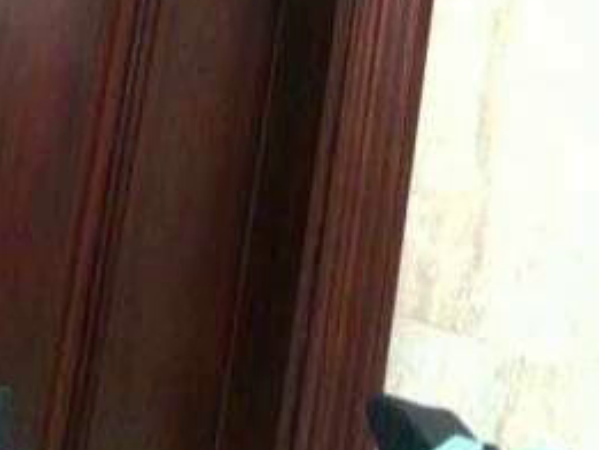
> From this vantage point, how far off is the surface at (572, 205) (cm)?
~73.2 centimetres
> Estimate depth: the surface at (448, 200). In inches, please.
~26.1 inches
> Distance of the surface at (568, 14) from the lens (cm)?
~73.3 centimetres
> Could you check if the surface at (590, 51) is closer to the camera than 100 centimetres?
Yes
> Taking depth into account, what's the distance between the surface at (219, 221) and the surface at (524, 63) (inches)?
~11.5 inches
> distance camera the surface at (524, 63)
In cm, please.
~70.6 centimetres
